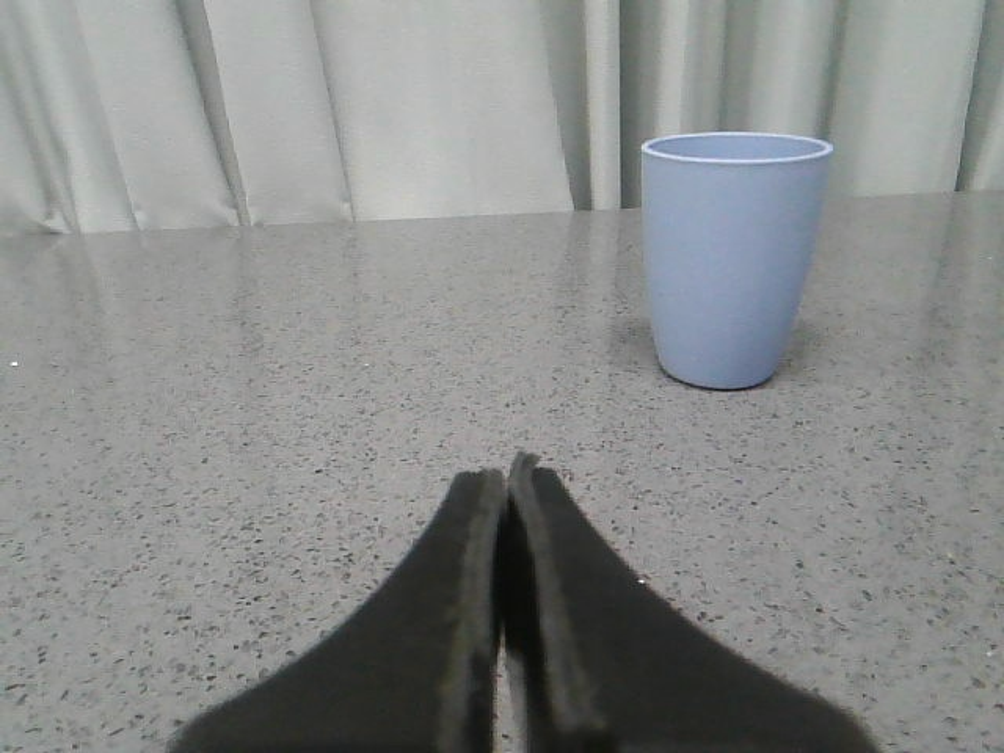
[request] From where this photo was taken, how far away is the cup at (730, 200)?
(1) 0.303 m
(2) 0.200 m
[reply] (1)
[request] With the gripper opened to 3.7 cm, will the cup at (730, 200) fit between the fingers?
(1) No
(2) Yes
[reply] (1)
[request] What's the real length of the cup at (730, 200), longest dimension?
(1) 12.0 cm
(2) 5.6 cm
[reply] (1)
